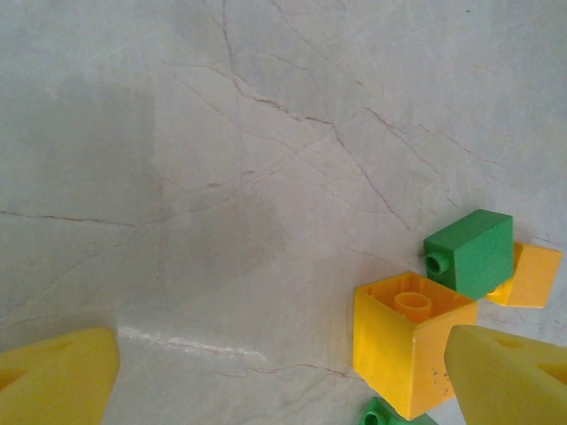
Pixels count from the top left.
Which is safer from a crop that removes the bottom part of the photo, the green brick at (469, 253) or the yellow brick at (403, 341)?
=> the green brick
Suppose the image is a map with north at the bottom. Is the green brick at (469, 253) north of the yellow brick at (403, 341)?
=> no
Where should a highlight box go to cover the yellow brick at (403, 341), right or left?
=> right
